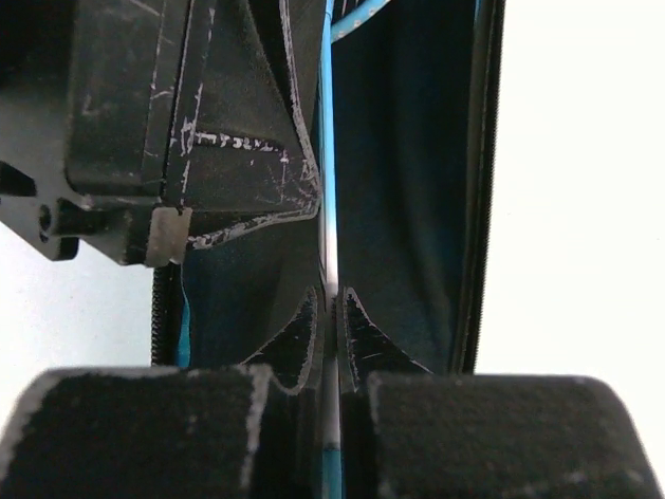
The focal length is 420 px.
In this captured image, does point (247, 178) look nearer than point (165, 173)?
No

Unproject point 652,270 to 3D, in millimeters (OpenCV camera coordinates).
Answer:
(336, 22, 429)

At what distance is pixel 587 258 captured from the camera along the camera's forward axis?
39.8 cm

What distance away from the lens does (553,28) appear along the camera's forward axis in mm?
446

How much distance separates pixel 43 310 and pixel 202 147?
20.1 cm

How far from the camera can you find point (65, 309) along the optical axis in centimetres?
24.1

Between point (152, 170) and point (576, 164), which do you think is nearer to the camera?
point (152, 170)

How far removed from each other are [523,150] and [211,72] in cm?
36.9

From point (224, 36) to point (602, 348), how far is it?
422mm

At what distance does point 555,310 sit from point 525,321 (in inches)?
1.49

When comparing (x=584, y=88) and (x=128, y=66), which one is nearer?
(x=128, y=66)

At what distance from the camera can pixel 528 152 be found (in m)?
0.396

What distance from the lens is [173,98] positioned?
0.086 m

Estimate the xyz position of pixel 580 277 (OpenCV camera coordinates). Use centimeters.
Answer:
(23.5, 2.6, 38.9)

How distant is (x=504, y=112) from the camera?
39.6 centimetres

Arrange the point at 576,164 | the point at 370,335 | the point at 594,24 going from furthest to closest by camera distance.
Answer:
the point at 594,24 → the point at 576,164 → the point at 370,335

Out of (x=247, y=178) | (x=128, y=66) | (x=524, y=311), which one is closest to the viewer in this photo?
(x=128, y=66)

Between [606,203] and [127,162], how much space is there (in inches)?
18.47

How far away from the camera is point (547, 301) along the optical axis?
0.369 m

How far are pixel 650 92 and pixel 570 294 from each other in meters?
0.298

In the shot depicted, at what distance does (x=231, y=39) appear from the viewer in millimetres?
99

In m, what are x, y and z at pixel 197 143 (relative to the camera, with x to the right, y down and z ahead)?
(-0.032, -0.025, 0.098)

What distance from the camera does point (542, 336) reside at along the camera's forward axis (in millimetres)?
360
